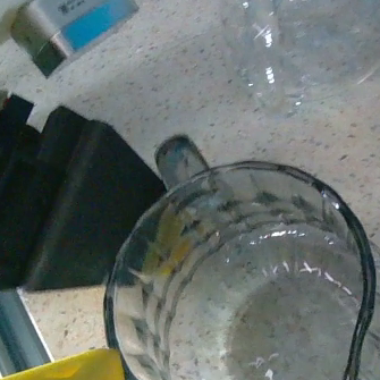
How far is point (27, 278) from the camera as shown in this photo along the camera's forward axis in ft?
0.480

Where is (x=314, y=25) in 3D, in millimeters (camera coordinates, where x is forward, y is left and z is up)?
(292, -84, 110)

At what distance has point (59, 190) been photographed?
0.151 metres

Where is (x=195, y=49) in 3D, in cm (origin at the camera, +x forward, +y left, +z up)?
(32.4, -0.5, 10.1)

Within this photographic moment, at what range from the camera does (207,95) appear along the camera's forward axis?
0.971ft

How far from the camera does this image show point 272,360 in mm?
189

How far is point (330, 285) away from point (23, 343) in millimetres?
171

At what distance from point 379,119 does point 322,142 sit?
0.034 m

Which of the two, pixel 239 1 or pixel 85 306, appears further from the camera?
pixel 239 1

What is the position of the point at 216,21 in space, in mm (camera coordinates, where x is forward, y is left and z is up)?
(331, -20, 123)

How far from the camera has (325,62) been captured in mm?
271

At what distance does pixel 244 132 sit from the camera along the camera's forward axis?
268 millimetres

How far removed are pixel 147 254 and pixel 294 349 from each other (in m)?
0.081

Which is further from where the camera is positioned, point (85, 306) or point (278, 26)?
point (278, 26)

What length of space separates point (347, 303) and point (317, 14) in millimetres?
203

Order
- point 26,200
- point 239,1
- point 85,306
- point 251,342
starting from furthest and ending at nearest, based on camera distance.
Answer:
point 239,1, point 85,306, point 251,342, point 26,200

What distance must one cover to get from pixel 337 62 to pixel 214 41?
9.4 cm

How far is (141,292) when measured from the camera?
0.161 meters

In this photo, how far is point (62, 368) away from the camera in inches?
3.30

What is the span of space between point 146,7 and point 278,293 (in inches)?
10.77

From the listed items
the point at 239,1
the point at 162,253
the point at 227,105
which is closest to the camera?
the point at 162,253

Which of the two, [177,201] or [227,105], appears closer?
[177,201]

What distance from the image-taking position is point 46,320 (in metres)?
0.253
